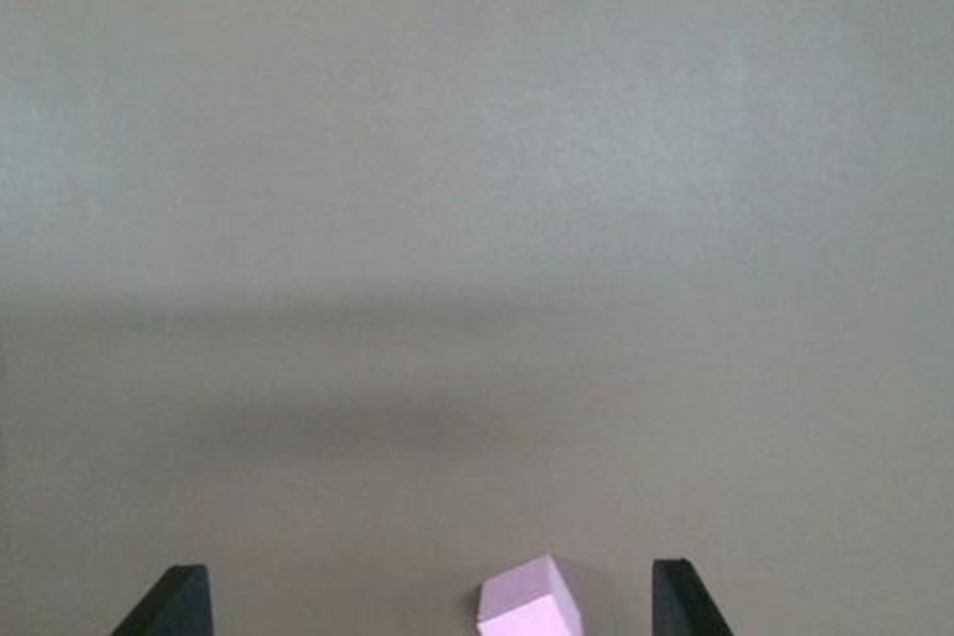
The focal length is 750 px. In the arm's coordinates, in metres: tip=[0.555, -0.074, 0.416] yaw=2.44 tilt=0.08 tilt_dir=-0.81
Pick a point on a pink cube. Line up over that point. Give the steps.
Pink cube: pixel (528, 625)
Where the gripper would land: (508, 316)
Offset right in the picture ≈ 0.014 m
Offset up in the picture ≈ -0.218 m
Picture right, in the arm's axes = (cos(yaw), sin(yaw)) = (cos(2.44), sin(2.44)) = (-0.764, 0.645)
Picture up, in the arm's axes = (-sin(yaw), cos(yaw)) = (-0.645, -0.764)
Move = offset right · picture right + offset up · picture up = 0.014 · (-0.764, 0.645) + (-0.218) · (-0.645, -0.764) = (0.130, 0.176) m
Goal = tip + move = (0.555, -0.074) + (0.130, 0.176) = (0.685, 0.102) m
Length of the move = √(0.130² + 0.176²) = 0.219 m
Lined up before moving (within 0.02 m)? 0.219 ≥ 0.02, so no
